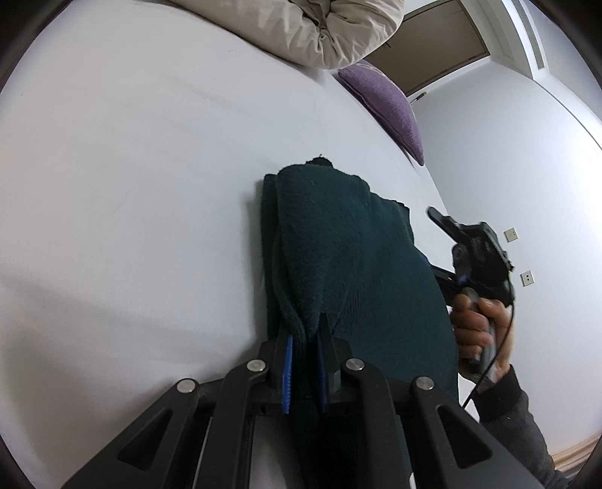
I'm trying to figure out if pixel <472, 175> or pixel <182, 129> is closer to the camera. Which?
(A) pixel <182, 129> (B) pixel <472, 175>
(A)
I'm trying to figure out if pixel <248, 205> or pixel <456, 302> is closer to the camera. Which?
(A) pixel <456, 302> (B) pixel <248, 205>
(B)
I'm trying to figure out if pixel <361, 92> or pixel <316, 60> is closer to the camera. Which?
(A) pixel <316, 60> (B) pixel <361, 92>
(A)
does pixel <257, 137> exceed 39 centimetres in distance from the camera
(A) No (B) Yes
(A)
